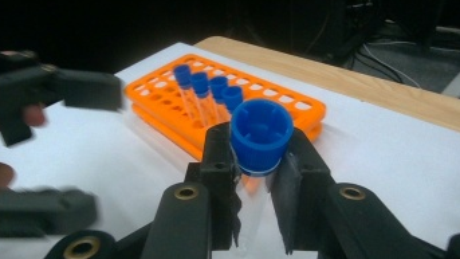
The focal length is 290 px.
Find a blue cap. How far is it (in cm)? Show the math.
Position in the image: (262, 122)
Edge pixels: (262, 99), (262, 175)
Apparent size = 175 - 99 = 76 px
Real size ≈ 2.3 cm
Distance = focal length * real size / apparent size = 290 * 2.3 / 76 = 8.8 cm
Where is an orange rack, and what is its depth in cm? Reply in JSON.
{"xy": [153, 94], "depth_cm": 37.4}
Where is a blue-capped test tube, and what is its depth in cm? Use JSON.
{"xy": [199, 77], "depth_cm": 25.5}
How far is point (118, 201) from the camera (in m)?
0.307
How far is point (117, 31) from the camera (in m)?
1.133
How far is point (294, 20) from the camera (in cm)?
149.3
